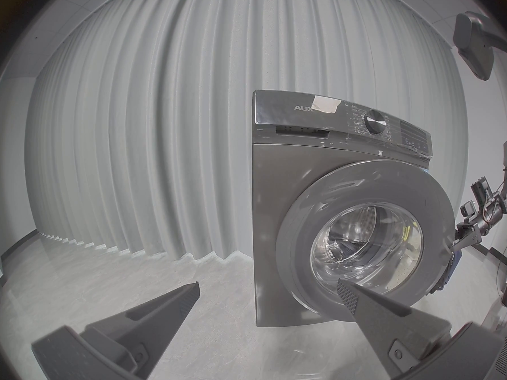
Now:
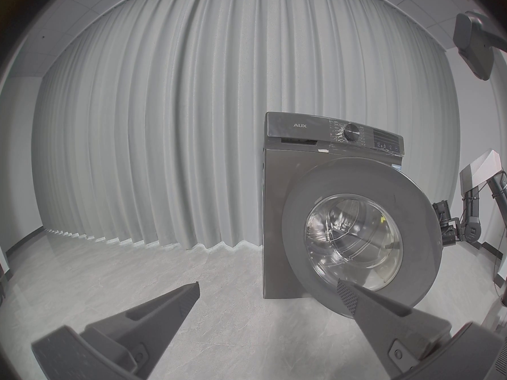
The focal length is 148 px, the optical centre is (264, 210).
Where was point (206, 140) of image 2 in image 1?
[192, 137]
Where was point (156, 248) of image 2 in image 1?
[142, 257]
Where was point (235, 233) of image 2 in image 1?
[226, 243]
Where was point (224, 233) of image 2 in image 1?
[214, 243]
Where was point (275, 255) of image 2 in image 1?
[269, 284]
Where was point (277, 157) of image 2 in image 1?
[270, 155]
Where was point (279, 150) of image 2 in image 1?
[274, 144]
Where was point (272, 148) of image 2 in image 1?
[263, 141]
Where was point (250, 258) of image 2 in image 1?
[243, 273]
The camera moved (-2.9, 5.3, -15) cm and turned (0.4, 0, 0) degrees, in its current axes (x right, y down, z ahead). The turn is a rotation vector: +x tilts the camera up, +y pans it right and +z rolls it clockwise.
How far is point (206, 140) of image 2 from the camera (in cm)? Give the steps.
In image 1: (192, 137)
Lens distortion: too large to triangulate
Depth by eye ≈ 91.3 cm
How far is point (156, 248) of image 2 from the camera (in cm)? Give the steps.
In image 1: (142, 257)
Lens distortion: too large to triangulate
Depth by eye ≈ 106.3 cm
